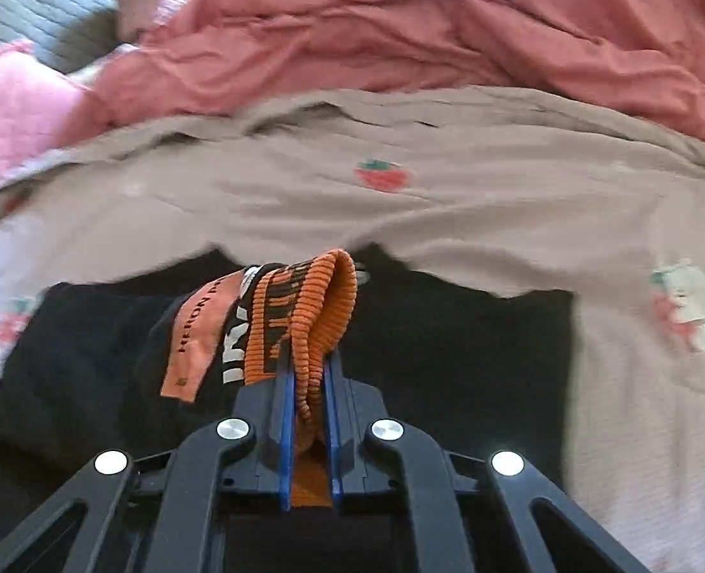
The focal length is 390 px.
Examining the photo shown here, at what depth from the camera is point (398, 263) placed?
28.2 cm

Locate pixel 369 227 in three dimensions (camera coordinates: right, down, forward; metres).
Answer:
(0.014, -0.048, 0.318)

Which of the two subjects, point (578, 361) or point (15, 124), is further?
point (15, 124)

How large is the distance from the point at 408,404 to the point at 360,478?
14.3cm

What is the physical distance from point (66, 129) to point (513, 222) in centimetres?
78.7

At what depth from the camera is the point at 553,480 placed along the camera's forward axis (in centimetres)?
16.1

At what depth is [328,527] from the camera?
159mm

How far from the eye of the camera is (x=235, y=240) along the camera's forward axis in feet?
1.104

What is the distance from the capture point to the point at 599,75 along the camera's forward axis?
37.2 cm

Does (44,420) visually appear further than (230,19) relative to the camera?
No

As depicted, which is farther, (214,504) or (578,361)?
(578,361)

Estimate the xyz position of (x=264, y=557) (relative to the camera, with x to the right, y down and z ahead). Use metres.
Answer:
(-0.037, 0.131, 0.151)

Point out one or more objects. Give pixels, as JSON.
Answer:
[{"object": "orange-patched sleeve", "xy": [197, 339]}]

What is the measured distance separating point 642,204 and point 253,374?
15.16 inches

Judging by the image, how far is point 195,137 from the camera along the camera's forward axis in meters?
0.495

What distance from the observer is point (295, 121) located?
475 millimetres

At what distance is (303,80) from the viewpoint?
0.494 metres
